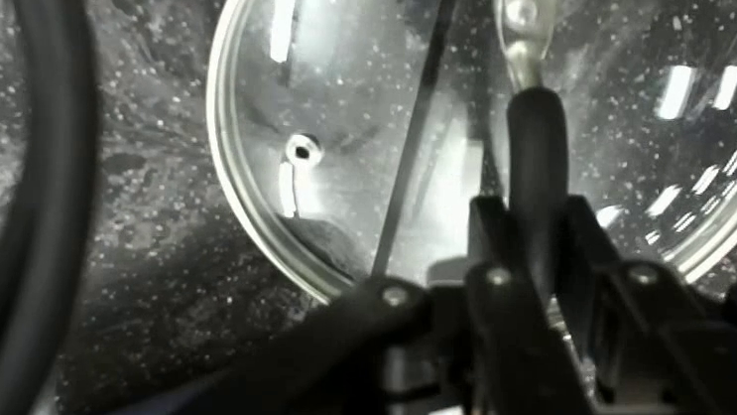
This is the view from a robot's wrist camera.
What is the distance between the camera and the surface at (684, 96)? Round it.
0.21 meters

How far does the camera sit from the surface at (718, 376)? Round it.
0.09 meters

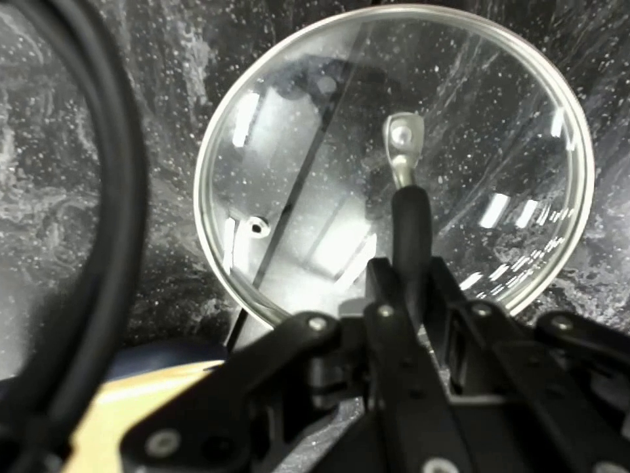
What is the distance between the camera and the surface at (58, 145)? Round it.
0.23 meters

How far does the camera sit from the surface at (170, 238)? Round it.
0.26 meters

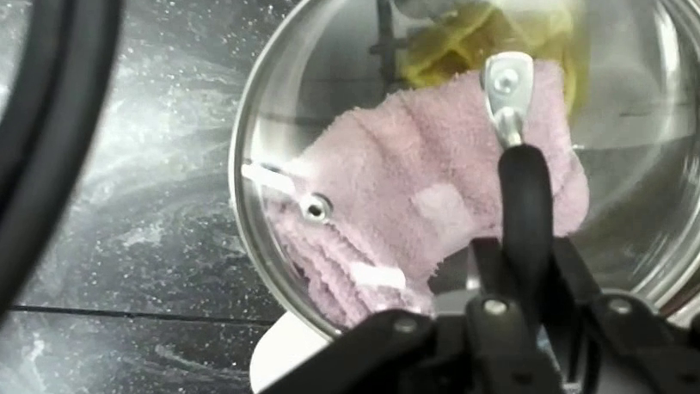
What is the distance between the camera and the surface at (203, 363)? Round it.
0.43 meters

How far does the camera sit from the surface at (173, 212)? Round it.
0.37 meters

